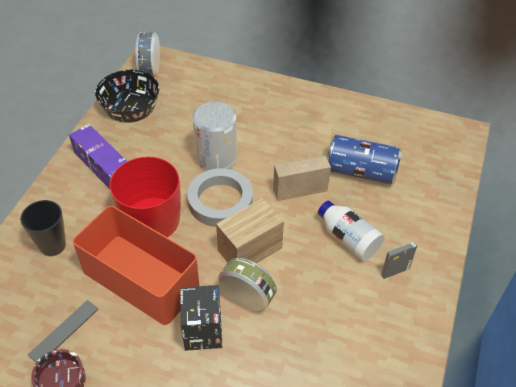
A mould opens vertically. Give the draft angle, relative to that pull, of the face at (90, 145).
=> 90 deg
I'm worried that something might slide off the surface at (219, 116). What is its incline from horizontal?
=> 0 deg
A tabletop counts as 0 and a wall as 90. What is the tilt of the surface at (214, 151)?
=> 90 deg
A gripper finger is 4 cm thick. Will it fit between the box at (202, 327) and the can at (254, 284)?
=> no
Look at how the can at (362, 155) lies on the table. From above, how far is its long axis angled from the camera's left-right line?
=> 16 deg
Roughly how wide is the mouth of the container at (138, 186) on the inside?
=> 10 cm
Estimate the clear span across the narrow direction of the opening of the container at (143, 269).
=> 8 cm
